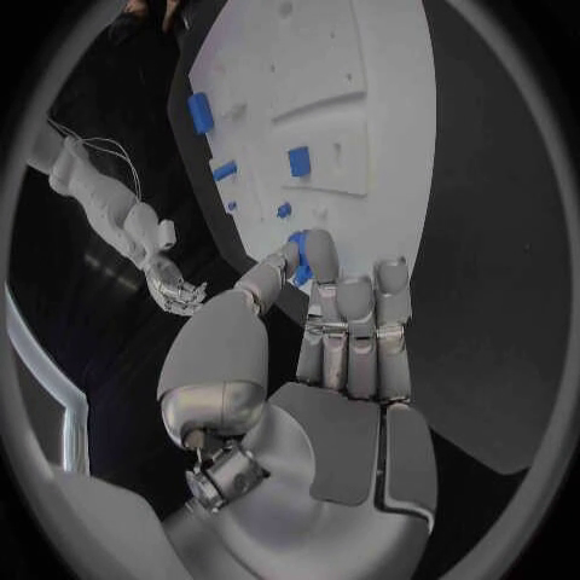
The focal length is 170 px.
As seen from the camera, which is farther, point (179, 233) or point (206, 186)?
point (179, 233)

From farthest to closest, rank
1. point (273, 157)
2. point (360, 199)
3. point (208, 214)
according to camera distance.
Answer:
1. point (208, 214)
2. point (273, 157)
3. point (360, 199)

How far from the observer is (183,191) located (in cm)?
79.5

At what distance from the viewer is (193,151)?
1.185 feet

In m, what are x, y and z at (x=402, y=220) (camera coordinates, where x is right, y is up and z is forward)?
(0.093, 0.048, 0.114)

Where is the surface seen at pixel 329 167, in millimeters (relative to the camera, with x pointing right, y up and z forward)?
(33, 90, 130)

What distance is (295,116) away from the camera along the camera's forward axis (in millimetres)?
127

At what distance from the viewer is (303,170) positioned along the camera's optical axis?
0.456 feet

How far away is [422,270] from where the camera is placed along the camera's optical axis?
0.413ft

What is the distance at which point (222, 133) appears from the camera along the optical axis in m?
0.215

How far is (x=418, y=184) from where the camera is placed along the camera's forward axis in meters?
0.090

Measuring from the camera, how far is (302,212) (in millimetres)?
198

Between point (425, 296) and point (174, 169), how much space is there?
3.753 ft

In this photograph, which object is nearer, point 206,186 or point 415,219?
point 415,219

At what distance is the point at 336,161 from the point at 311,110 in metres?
0.048

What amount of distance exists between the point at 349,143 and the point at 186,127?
490 millimetres

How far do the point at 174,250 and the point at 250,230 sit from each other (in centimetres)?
91.3

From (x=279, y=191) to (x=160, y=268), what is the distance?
0.991ft

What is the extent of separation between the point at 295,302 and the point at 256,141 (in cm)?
27.5

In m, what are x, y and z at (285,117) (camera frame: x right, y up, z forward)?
(-0.007, 0.145, 0.134)

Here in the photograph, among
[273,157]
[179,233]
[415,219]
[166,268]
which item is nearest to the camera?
[415,219]

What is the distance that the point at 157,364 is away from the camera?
0.762 meters

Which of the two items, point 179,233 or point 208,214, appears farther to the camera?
point 179,233
